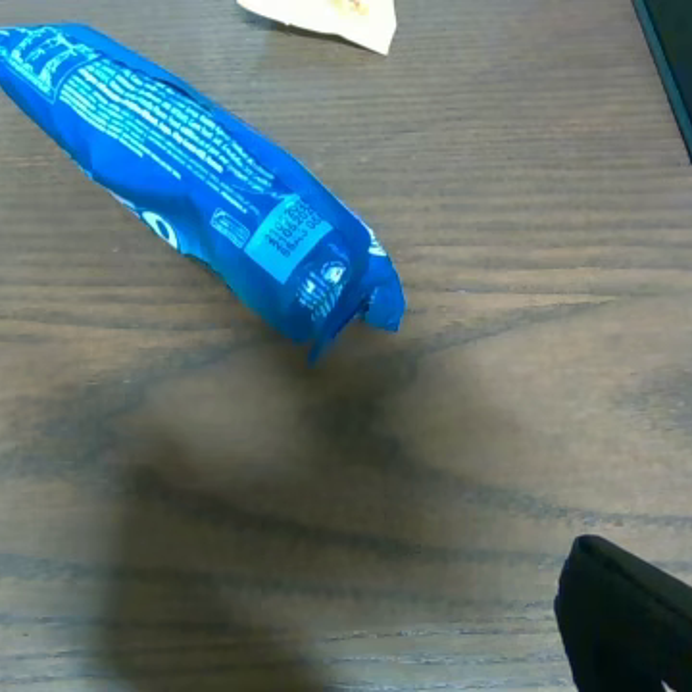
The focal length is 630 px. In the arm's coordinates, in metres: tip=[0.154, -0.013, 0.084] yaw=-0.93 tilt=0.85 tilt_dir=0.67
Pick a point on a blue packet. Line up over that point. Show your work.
Blue packet: pixel (225, 195)
Spot straight below the gripper: (270, 586)
Offset right in the image ≈ -0.014 m
Offset up in the image ≈ 0.109 m
Image right, in the arm's axes = (cos(yaw), sin(yaw)) = (cos(-0.93), sin(-0.93)) = (0.598, -0.802)
Image up, in the arm's axes = (-sin(yaw), cos(yaw)) = (0.802, 0.598)
Move = offset right × image right + offset up × image up = -0.014 × (0.598, -0.802) + 0.109 × (0.802, 0.598) = (0.079, 0.076) m
Goal = tip + move = (0.154, -0.013) + (0.079, 0.076) = (0.233, 0.063) m
Length of the move = √(0.079² + 0.076²) = 0.110 m
Lined up before moving (within 0.02 m)? 0.110 ≥ 0.02, so no
